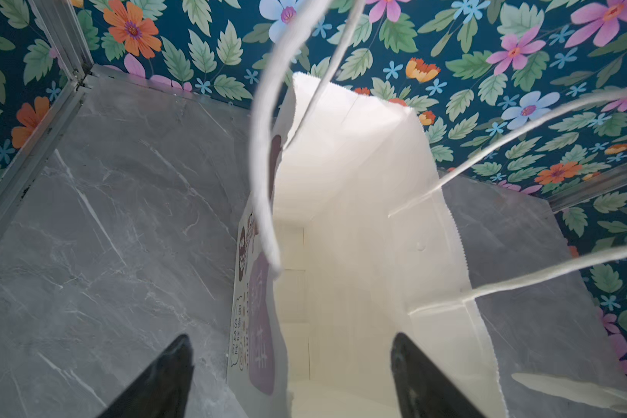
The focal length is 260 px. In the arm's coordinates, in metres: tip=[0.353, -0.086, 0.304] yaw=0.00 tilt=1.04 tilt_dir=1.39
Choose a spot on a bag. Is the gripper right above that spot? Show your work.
Bag: at (318, 322)
Spot straight below the gripper: (276, 353)
Offset right in the image ≈ 0.114 m
Offset up in the image ≈ 0.045 m
Image right, in the arm's axes = (cos(yaw), sin(yaw)) = (cos(0.00), sin(0.00)) = (1.000, 0.000)
Image up, in the arm's axes = (-sin(yaw), cos(yaw)) = (0.000, 1.000)
Move = offset right × image right + offset up × image up = 0.114 × (1.000, 0.000) + 0.045 × (0.000, 1.000) = (0.114, 0.045) m
Target = tip + move = (0.353, -0.086) + (0.114, 0.045) = (0.467, -0.041) m
Distance to move = √(0.114² + 0.045²) = 0.123 m
Lined up (within 0.02 m)? 0.123 ≥ 0.02, so no
